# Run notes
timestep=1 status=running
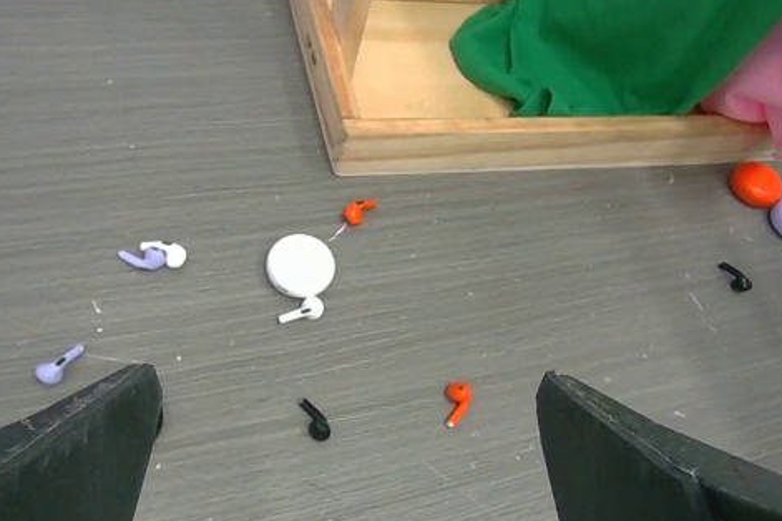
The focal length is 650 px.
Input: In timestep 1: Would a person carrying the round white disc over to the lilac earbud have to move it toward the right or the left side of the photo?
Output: Left.
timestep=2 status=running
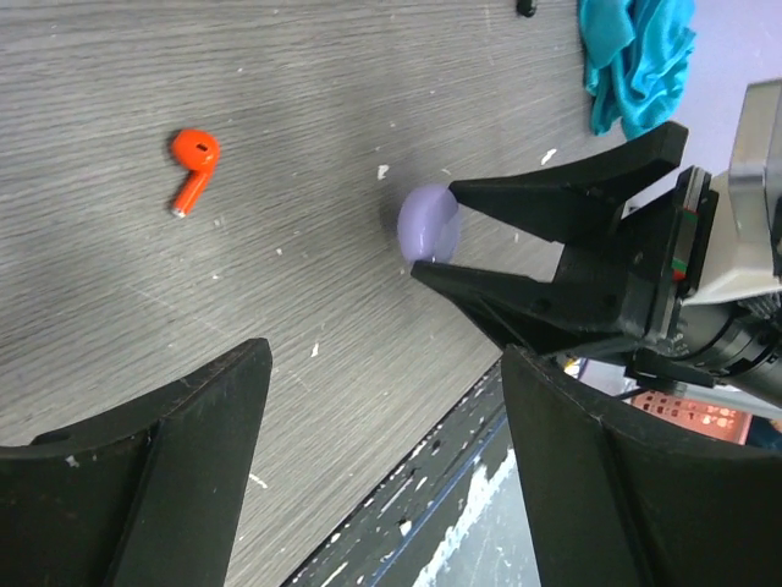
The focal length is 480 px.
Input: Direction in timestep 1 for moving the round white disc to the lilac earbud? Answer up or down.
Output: Down.
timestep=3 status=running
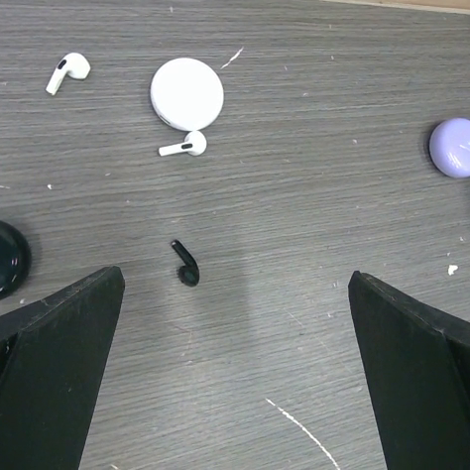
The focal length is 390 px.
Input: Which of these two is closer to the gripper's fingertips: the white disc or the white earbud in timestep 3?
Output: The white disc.
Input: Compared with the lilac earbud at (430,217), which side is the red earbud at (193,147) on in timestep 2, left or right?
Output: Left.
